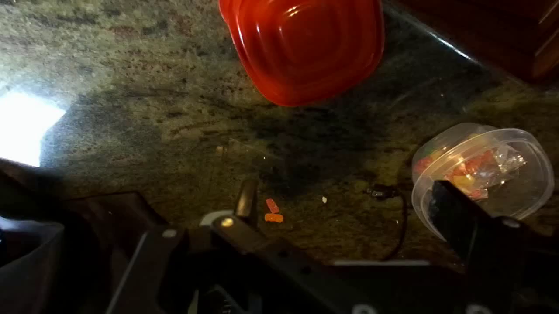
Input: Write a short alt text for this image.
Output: A red dish and a clear plastic container on a dark speckled stone counter, seen past a black gripper.
Input: am i right that the spot at (353,149) is further from camera than the spot at (46,31)
Output: Yes.
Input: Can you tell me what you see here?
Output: I see a dark, mottled stone surface with a shiny red dish, a clear container holding wrapper-like bits, a few small orange pieces, and black gripper parts along the bottom.
Input: Range to the dark speckled counter @ (153,114)? Round it. Answer in a sentence.
Output: The camera's distance to the dark speckled counter @ (153,114) comes out to 15 inches.
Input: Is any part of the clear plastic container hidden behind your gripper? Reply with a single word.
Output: Yes
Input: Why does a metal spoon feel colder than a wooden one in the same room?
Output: Metal conducts heat away from your hand faster than wood does, so it feels colder even at the same temperature.
Input: If I drew a straight line from the dark speckled counter @ (153,114) to the point @ (305,47), how long would it be? Round it. Answer in a sentence.
Output: The straight-line distance between the dark speckled counter @ (153,114) and the point @ (305,47) is 8 inches.
